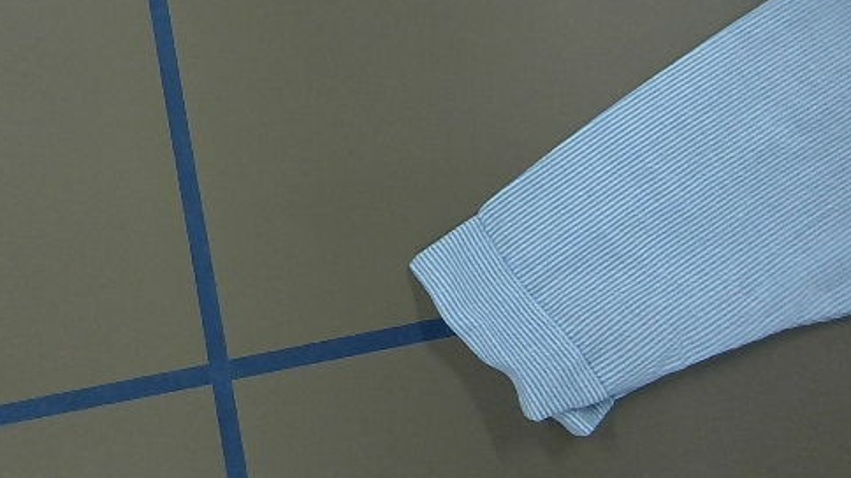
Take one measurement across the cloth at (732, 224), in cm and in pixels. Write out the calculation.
Real size ≈ 14.0 cm
Edges: (643, 86), (798, 325)
Size in the image = √((798 - 643)² + (325 - 86)²) = 285 px
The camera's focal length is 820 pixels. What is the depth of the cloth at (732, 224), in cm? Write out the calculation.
Distance = focal length · real size / size in the image = 820 · 14.0 / 285 = 40.3 cm
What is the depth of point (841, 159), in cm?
42.0
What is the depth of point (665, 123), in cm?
42.4
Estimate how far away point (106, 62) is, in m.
0.441
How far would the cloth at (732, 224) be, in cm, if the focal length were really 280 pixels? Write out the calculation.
Distance = focal length · real size / size in the image = 280 · 14.0 / 285 = 13.8 cm
